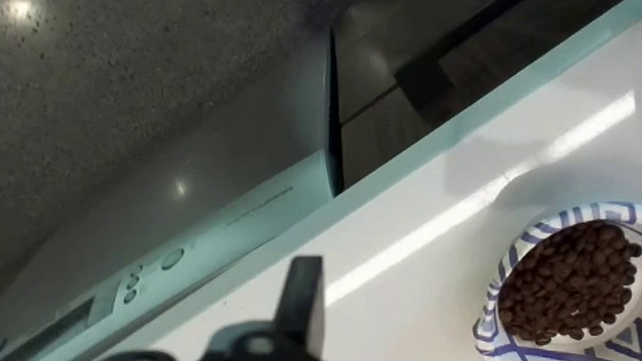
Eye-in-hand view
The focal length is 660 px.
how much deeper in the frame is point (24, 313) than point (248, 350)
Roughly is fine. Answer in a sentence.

Along the optical axis, point (24, 313) is offset behind point (248, 350) by 61 cm.

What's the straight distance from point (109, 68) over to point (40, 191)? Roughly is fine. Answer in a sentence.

Between point (109, 68) and point (40, 191), the distance is 29 cm.

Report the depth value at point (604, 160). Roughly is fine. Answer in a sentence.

Along the camera's viewing axis, point (604, 160) is 40 cm out.

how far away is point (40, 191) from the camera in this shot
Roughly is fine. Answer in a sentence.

Looking through the camera, point (40, 191) is about 132 cm away.

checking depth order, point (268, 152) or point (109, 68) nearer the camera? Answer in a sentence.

Point (268, 152) and point (109, 68) differ in depth, and the closer of them is point (268, 152).

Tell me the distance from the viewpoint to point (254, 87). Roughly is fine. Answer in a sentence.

Point (254, 87) appears at a camera distance of 118 cm.

